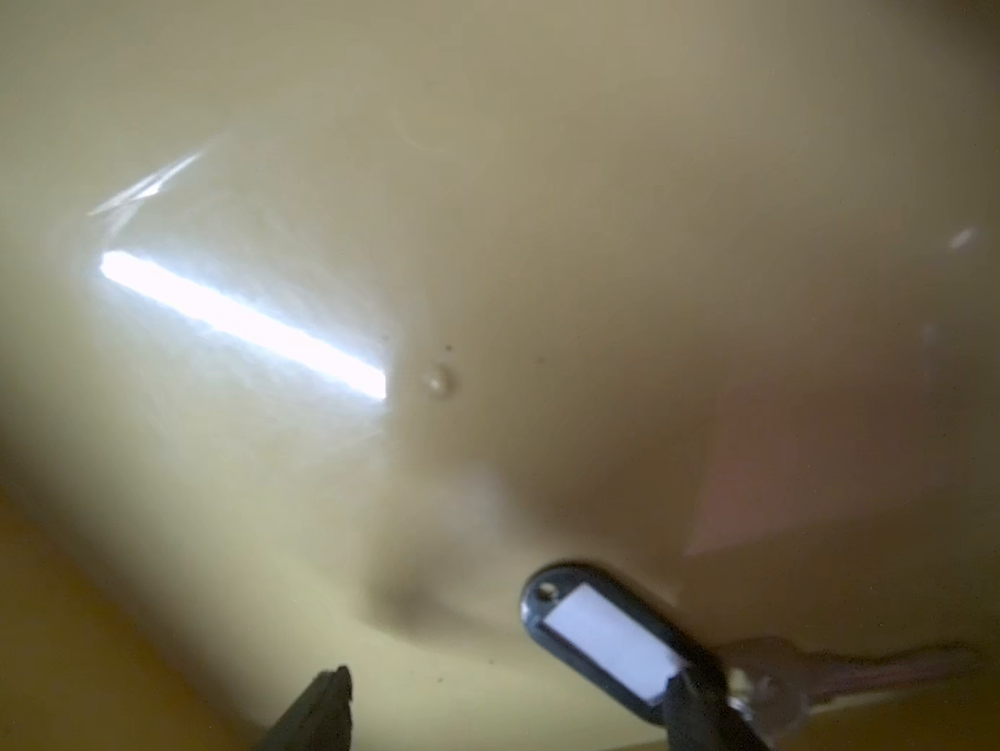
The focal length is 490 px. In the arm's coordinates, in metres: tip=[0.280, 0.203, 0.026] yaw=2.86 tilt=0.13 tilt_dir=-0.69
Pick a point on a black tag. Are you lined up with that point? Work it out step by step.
Black tag: pixel (611, 645)
Where the gripper would land: (510, 641)
Error right in the picture ≈ 0.021 m
Error up in the picture ≈ 0.006 m
Picture right, in the arm's axes = (cos(yaw), sin(yaw)) = (cos(2.86), sin(2.86)) = (-0.961, 0.278)
Picture up, in the arm's axes = (-sin(yaw), cos(yaw)) = (-0.278, -0.961)
Move = error right · picture right + error up · picture up = 0.021 · (-0.961, 0.278) + 0.006 · (-0.278, -0.961) = (-0.022, 0.000) m
Goal = tip + move = (0.280, 0.203) + (-0.022, 0.000) = (0.258, 0.203) m
Length of the move = √((-0.022)² + 0.000²) = 0.022 m
Lined up (within 0.02 m)? 0.022 ≥ 0.02, so no
